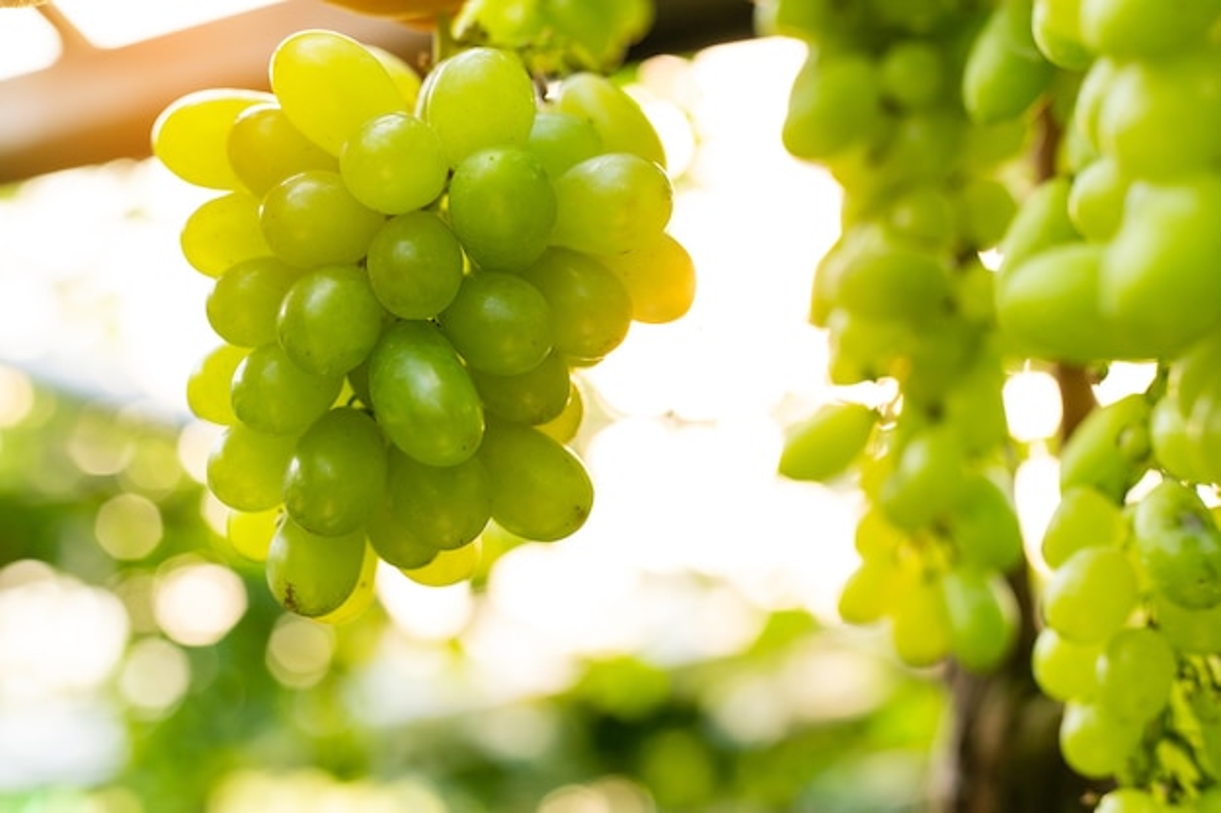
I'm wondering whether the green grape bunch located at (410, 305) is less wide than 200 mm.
yes

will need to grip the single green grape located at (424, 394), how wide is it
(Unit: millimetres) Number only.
17

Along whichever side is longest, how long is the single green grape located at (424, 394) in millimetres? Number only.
26

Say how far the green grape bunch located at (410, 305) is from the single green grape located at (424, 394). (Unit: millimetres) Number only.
18

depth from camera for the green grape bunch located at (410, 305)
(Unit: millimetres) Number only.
362

